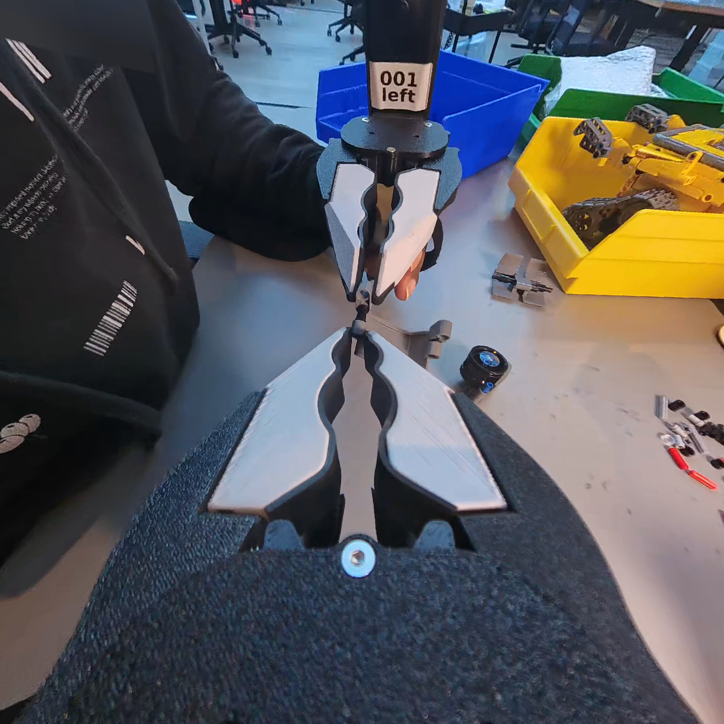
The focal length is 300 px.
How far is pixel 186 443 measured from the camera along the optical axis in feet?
0.711

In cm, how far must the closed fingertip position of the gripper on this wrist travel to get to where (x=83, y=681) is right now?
13.1

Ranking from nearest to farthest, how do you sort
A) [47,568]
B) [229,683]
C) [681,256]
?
[229,683], [47,568], [681,256]

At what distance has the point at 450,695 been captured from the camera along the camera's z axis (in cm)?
3.8

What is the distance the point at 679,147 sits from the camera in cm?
29.0

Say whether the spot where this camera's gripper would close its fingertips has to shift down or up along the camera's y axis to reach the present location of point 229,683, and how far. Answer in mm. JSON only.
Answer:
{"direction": "down", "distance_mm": 56}

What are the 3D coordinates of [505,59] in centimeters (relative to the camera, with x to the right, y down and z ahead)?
(159.0, -334.1, 335.8)

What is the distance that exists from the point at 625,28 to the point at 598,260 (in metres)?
3.840

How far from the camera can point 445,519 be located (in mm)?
63

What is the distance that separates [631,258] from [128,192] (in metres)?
0.431

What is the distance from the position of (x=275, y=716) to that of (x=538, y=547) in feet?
0.159

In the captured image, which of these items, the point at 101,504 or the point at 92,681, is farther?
the point at 101,504

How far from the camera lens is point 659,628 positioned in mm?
174

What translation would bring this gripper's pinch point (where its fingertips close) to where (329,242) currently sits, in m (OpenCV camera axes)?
(-0.038, -0.125, 0.202)

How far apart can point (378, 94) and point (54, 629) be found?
1.197 feet

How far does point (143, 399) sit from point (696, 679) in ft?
1.192

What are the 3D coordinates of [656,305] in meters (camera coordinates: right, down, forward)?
(0.327, -0.063, 0.337)

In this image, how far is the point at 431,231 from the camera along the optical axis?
0.174 metres

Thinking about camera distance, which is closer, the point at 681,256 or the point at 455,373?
the point at 455,373

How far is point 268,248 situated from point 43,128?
0.621 feet

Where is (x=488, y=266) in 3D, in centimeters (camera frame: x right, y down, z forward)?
(15.0, -11.3, 35.9)

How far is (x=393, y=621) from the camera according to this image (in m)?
0.045

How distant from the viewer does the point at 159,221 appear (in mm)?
240

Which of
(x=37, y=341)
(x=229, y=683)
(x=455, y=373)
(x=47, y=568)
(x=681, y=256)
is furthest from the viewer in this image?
(x=681, y=256)

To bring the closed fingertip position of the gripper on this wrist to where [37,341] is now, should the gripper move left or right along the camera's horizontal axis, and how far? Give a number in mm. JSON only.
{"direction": "left", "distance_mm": 161}

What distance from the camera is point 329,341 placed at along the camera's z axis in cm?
12.0

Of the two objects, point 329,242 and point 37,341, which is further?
point 329,242
